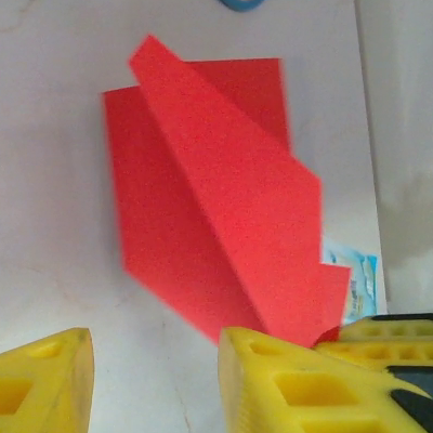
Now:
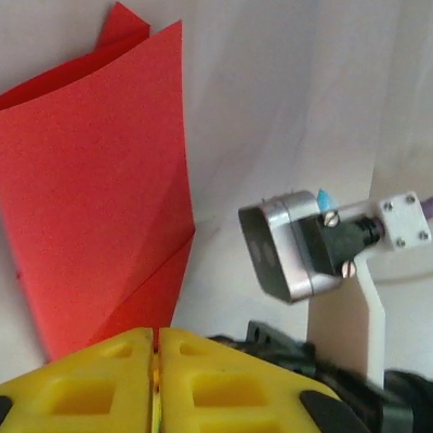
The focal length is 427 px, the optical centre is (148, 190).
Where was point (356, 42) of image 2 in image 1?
[313, 102]
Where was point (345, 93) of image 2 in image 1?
[313, 144]
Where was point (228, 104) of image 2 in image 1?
hidden
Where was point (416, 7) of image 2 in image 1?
[382, 59]
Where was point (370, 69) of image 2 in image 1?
[340, 120]
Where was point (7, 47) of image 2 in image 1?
[6, 161]
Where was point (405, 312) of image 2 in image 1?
out of view
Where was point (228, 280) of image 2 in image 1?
hidden
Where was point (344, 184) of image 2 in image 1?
[338, 221]
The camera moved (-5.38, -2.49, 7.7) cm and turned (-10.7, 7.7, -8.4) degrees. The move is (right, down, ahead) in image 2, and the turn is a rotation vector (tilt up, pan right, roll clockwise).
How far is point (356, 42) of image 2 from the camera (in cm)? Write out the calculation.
In image 1: (313, 102)
Lens distortion: small
Corrected for the turn = (313, 102) rotated by (10.7, -7.7, 8.4) degrees = (273, 43)
Disparity in x = 273 - 356 = -83 px
Pixels from centre = 273 - 148 = 125 px
Depth = (focal length * move right - pixels from centre * move ahead) / disparity = (427 * (-5.38) - 125 * 7.7) / (-83) = (-2297.26 - 962.5) / (-83) = -3259.76 / (-83) = 39.3 cm
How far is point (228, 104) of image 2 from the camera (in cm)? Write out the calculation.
In image 1: hidden, so can't triangulate
Estimated depth: about 22.1 cm
